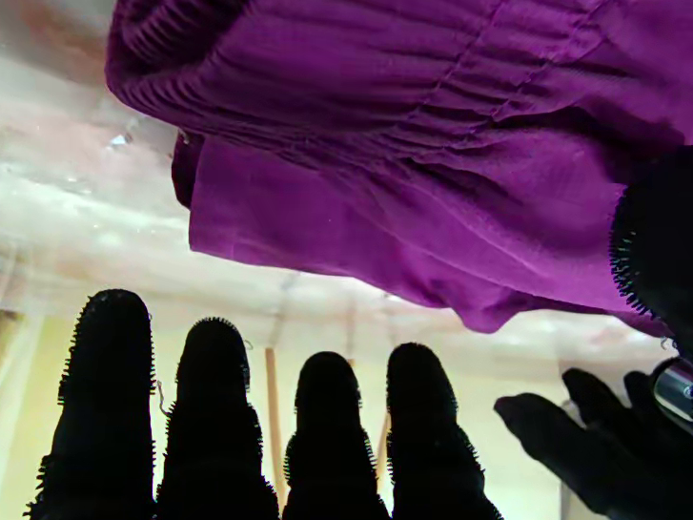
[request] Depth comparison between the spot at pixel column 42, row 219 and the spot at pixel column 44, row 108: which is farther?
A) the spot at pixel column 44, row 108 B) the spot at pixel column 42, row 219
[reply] B)
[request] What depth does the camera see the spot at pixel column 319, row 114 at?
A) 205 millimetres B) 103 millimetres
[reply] B)
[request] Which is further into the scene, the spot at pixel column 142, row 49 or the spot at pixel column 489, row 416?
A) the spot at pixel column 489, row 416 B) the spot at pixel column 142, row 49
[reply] A)
